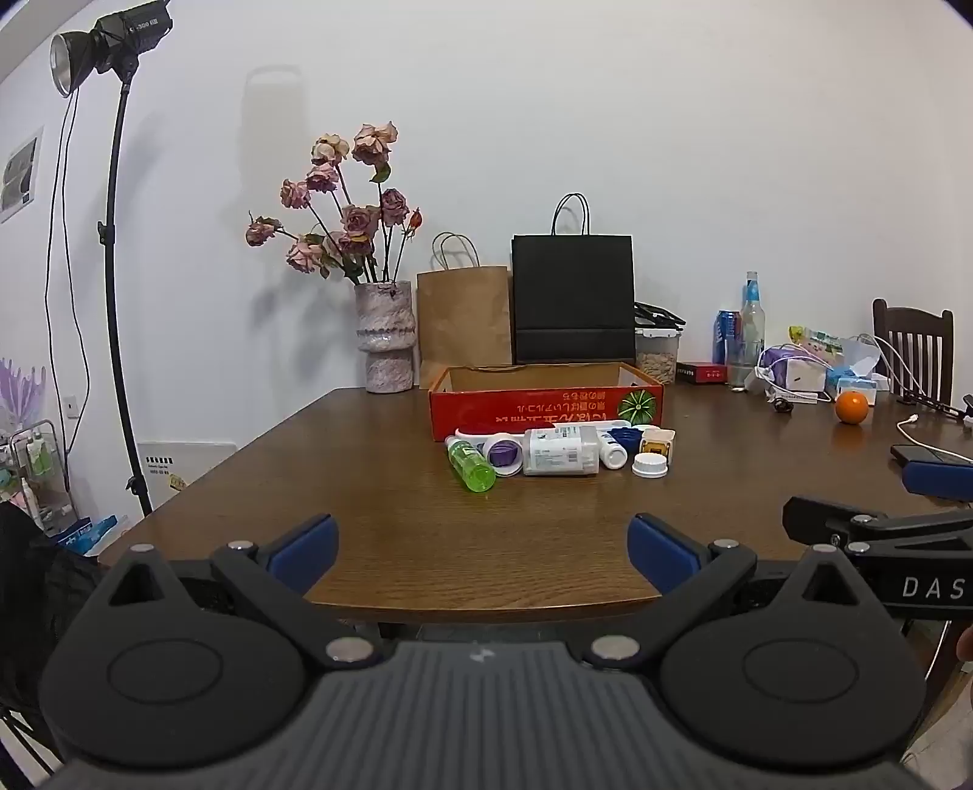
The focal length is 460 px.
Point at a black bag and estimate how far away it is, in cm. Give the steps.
Location: (571, 298)
Opposite edges: (511, 280), (634, 277)
Apparent span = √((634 − 511)² + (280 − 277)²) = 123 px
Real span ≈ 25.8 cm
Depth = focal length × real span / apparent span = 460 × 25.8 / 123 = 96.5 cm
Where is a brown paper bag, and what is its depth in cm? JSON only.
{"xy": [464, 316], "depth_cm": 97.6}
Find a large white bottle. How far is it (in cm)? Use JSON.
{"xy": [560, 451], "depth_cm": 47.9}
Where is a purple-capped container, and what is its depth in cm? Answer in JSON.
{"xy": [504, 454], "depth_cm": 50.2}
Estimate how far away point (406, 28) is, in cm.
85.9
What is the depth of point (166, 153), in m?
0.95
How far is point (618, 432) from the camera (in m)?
0.58
